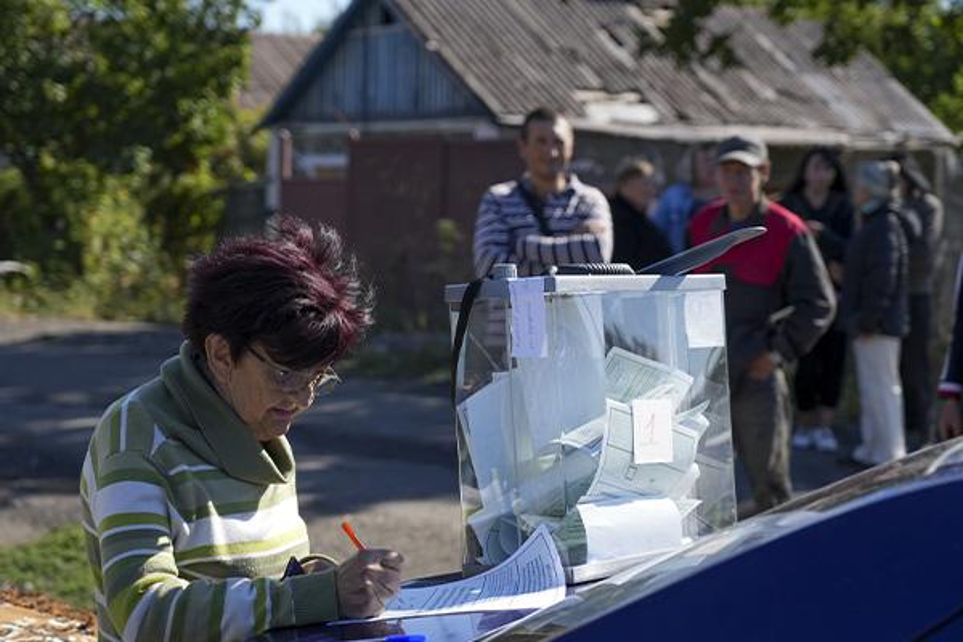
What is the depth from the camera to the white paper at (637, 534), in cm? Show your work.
Edge pixels: (585, 534), (683, 523)
Real size across the line of sight ≈ 19.2 cm
Size in pixels = √((683 - 585)² + (534 - 523)²) = 99 px
Focal length ≈ 1630 px
Depth = focal length · real size / size in pixels = 1630 · 19.2 / 99 = 316.1 cm
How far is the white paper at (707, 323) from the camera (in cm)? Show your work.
Edge pixels: (704, 291), (704, 348)
Real size across the line of sight ≈ 12.3 cm
Size in pixels = 348 - 291 = 57 px
Depth = focal length · real size / size in pixels = 1630 · 12.3 / 57 = 351.7 cm
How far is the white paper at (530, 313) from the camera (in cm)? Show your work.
Edge pixels: (525, 278), (529, 358)
Real size across the line of sight ≈ 15.8 cm
Size in pixels = √((529 - 525)² + (358 - 278)²) = 80 px
Depth = focal length · real size / size in pixels = 1630 · 15.8 / 80 = 321.9 cm
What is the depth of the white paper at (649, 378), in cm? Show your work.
Edge pixels: (605, 362), (689, 392)
Real size across the line of sight ≈ 18.2 cm
Size in pixels = √((689 - 605)² + (392 - 362)²) = 89 px
Depth = focal length · real size / size in pixels = 1630 · 18.2 / 89 = 333.3 cm
